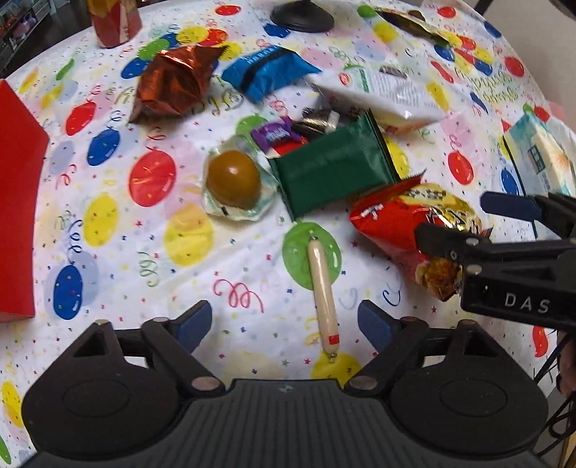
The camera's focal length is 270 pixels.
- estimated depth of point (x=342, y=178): 17.7 cm
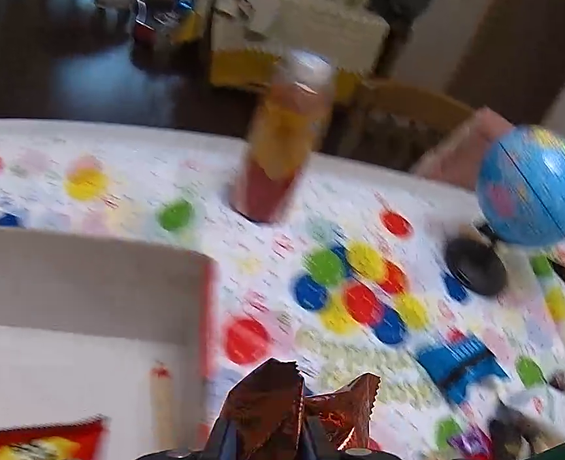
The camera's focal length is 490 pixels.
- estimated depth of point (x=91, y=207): 47.7 cm
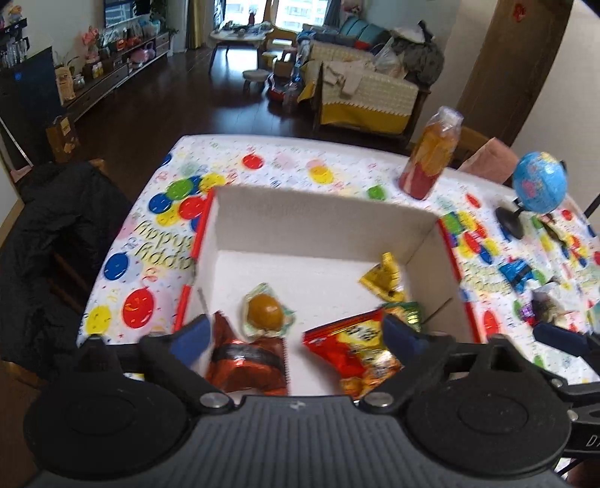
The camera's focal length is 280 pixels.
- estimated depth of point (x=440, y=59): 149.1 cm
